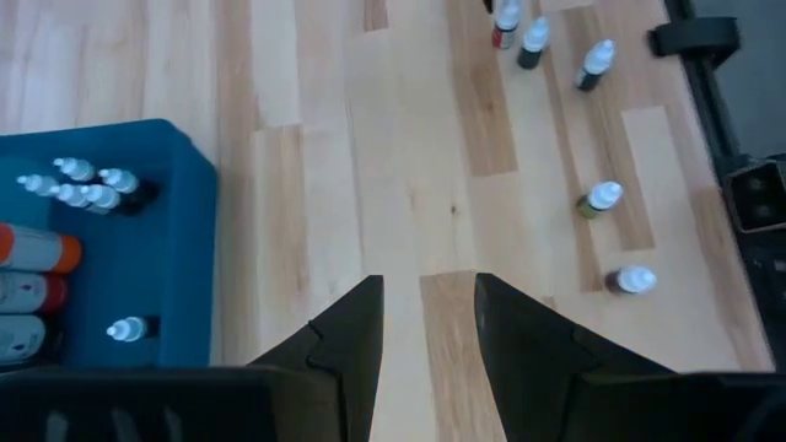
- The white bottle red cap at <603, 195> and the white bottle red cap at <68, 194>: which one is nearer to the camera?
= white bottle red cap at <603, 195>
